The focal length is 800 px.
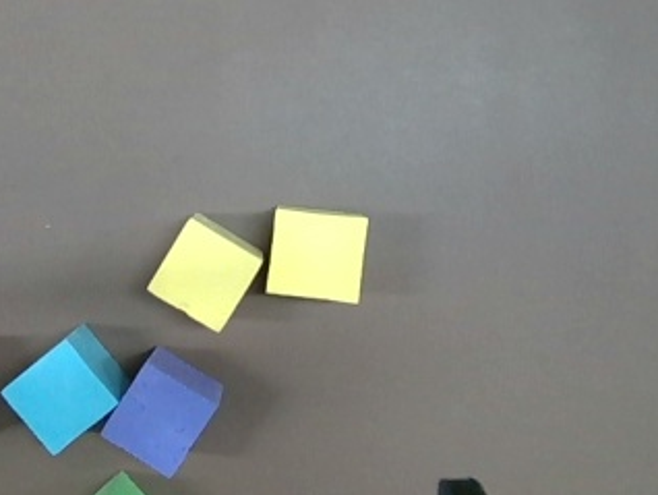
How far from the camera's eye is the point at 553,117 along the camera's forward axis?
613 mm

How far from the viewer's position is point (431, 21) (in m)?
0.60

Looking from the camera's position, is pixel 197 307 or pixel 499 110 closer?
pixel 197 307

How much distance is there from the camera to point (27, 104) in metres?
0.59

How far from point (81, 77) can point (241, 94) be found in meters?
0.12

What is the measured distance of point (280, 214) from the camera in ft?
1.81

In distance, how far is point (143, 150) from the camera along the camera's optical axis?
596 millimetres

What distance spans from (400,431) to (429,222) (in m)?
0.16

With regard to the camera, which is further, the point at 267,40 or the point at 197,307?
the point at 267,40

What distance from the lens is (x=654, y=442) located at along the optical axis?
64.0 cm

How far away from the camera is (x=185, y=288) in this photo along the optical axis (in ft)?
1.79

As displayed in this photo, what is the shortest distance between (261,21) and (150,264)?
20.2cm

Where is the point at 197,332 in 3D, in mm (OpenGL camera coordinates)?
(-101, -64, -612)

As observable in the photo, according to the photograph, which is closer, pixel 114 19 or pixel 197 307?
pixel 197 307

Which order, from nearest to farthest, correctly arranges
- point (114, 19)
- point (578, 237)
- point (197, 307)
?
point (197, 307)
point (114, 19)
point (578, 237)

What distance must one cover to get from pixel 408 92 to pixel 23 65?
0.960 feet

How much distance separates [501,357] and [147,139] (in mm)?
315

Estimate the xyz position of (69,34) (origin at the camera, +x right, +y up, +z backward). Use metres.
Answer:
(-0.197, 0.162, -0.584)

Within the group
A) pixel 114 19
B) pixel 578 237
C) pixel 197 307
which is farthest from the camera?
pixel 578 237

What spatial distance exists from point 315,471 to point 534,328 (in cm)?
19.9

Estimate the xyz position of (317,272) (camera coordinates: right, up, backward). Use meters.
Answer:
(-0.009, -0.016, -0.555)

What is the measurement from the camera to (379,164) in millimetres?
608

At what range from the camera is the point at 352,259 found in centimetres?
55.5
